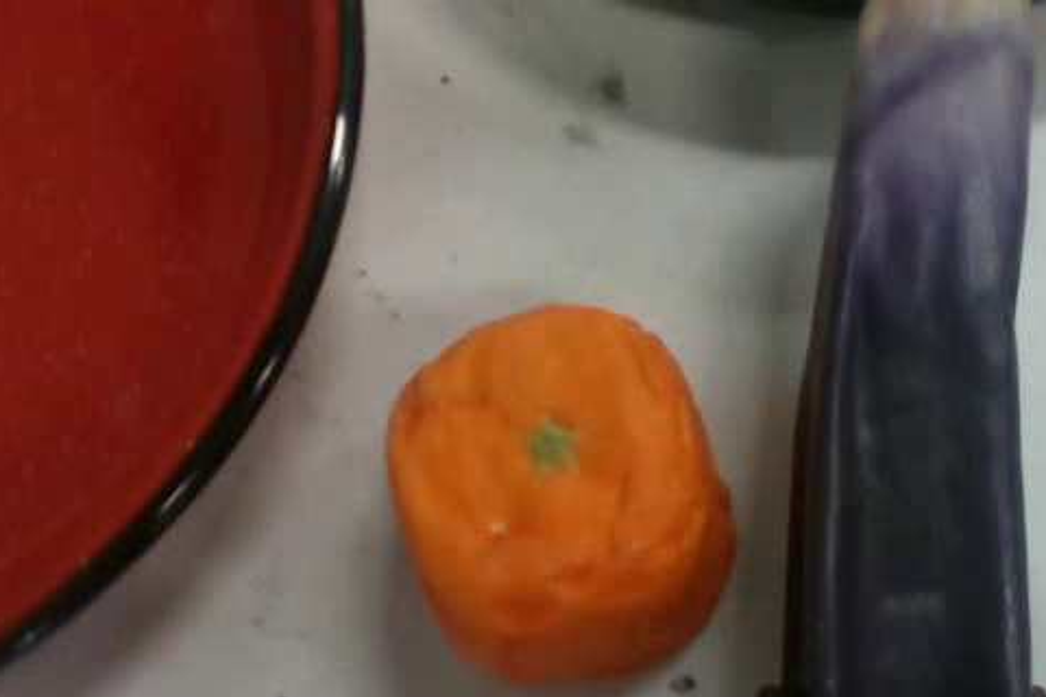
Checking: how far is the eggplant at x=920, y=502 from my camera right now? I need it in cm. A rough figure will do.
18cm
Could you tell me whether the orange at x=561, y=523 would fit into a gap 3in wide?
yes
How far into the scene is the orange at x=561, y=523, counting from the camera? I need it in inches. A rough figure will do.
8in
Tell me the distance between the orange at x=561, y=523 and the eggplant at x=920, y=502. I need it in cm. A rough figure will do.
5cm
